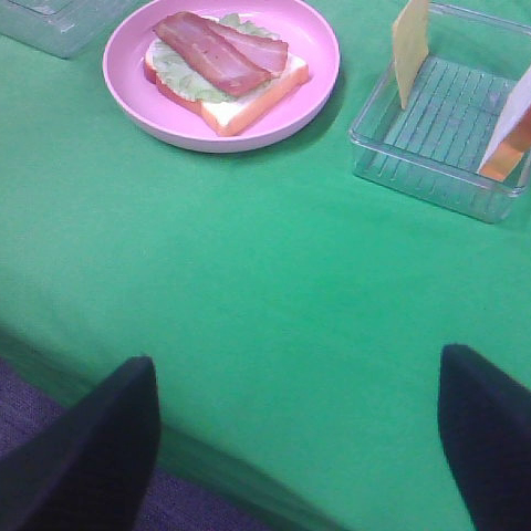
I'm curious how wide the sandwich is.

Roughly 13.4 cm.

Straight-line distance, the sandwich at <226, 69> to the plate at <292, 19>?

roughly 10.9 cm

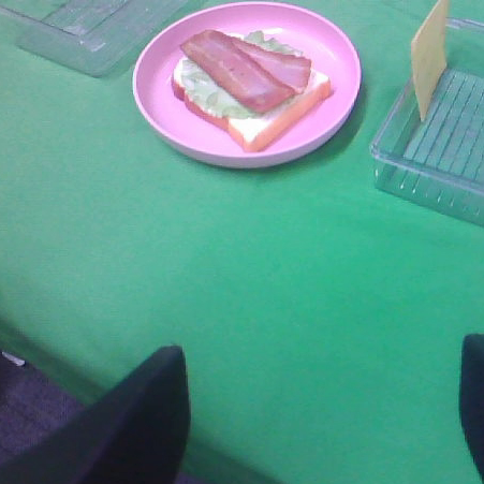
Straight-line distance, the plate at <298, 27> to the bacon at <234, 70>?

roughly 10.2 cm

